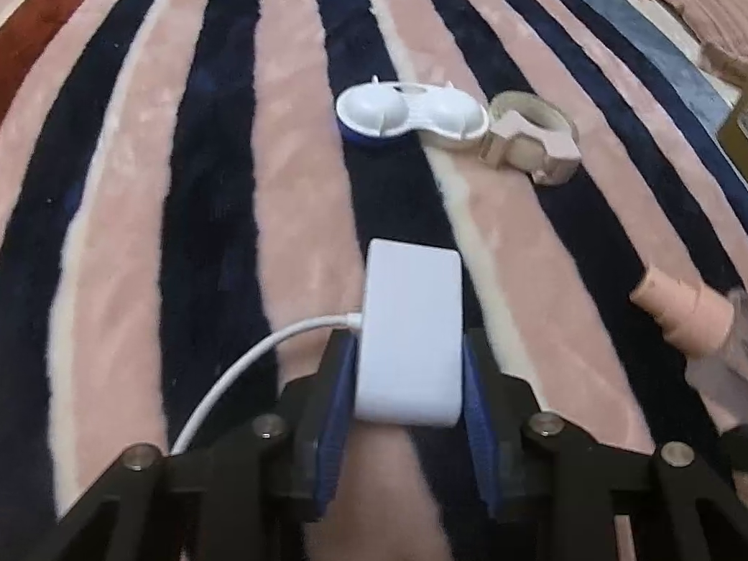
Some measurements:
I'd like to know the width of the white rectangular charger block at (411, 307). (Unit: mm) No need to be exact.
27 millimeters
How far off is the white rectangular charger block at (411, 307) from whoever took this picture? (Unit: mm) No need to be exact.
119 millimeters
